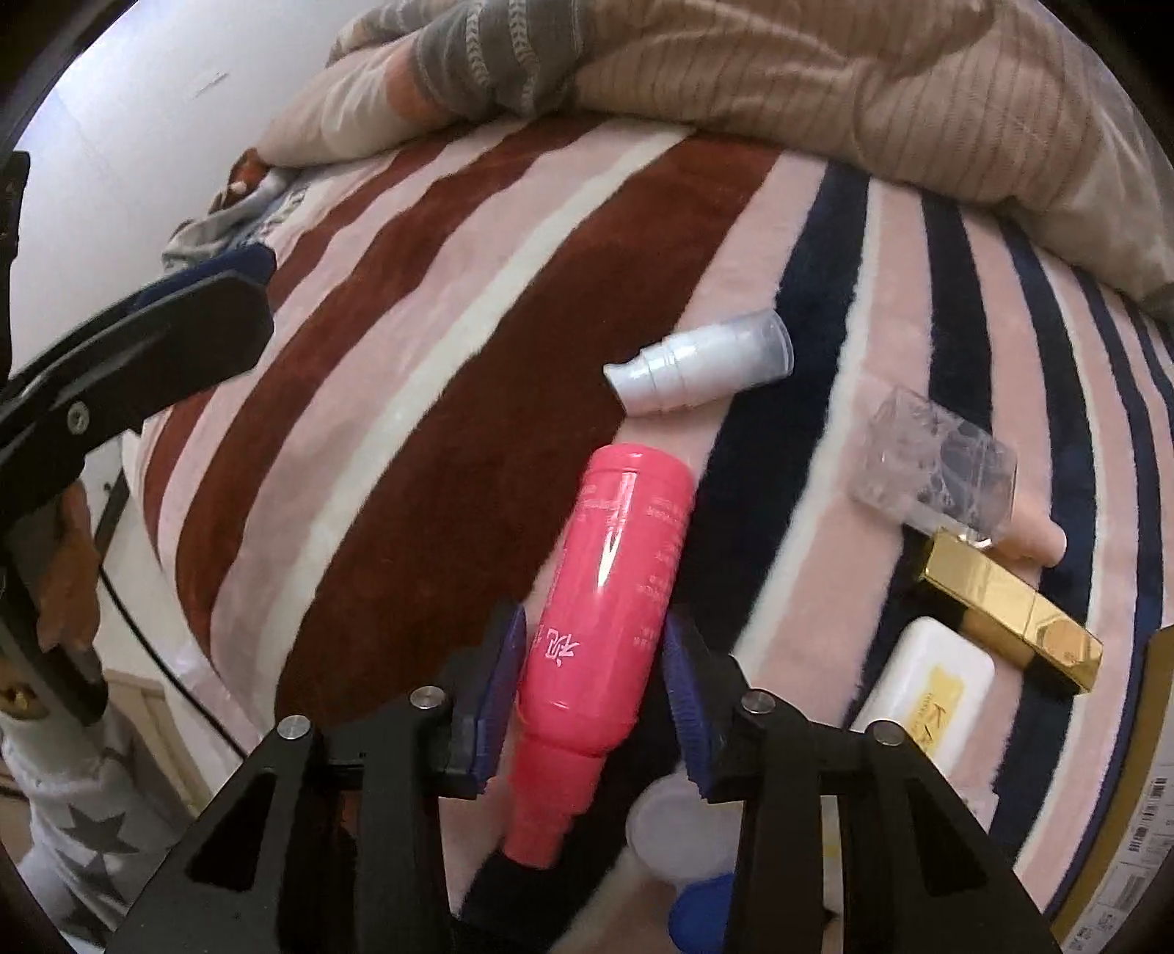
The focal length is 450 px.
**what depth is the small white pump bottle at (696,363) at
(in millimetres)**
135 mm

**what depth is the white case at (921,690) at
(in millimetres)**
88 mm

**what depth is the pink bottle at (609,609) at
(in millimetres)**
106 mm

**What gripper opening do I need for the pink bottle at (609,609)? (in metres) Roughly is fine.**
0.03 m

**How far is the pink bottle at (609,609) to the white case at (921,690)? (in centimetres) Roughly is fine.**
9 cm

